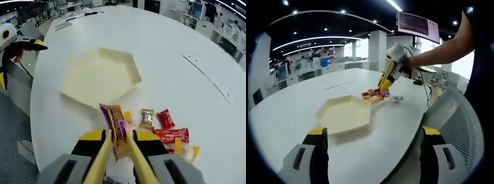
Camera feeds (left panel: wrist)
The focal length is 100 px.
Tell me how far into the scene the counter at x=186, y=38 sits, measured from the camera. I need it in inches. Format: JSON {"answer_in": 19.4}
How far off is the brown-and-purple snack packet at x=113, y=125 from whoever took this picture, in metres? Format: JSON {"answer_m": 0.126}
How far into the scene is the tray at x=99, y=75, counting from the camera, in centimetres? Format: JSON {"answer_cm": 28.2}
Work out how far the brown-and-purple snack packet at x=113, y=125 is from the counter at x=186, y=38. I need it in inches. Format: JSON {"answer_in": 25.8}
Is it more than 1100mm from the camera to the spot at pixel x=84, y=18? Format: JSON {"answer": false}
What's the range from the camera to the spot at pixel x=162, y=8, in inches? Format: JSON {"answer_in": 74.1}
